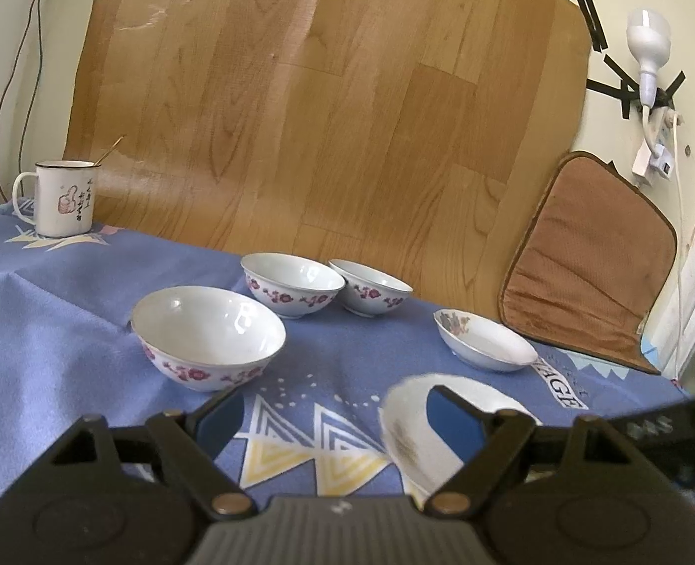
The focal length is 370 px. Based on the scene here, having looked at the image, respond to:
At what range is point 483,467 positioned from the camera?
6.8 cm

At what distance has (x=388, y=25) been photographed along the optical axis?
0.41 m

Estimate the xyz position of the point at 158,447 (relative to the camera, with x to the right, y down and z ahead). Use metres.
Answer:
(-0.045, 0.039, 0.073)

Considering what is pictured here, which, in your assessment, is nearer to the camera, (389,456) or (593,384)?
(389,456)

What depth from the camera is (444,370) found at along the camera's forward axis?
0.30 metres

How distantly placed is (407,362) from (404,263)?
0.24 metres

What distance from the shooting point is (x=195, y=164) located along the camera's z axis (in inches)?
18.60

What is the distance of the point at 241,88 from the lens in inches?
17.31

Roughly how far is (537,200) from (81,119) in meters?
0.72

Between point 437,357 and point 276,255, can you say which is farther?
point 276,255

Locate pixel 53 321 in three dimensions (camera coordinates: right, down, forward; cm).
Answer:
(-19.9, 2.3, 19.2)

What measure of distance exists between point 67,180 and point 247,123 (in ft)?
0.81

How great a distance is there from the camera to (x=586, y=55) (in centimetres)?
41.9

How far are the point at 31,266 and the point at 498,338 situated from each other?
478 mm

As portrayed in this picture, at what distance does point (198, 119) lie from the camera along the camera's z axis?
1.477 feet

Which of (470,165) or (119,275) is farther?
(470,165)

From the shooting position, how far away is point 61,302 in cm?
21.1
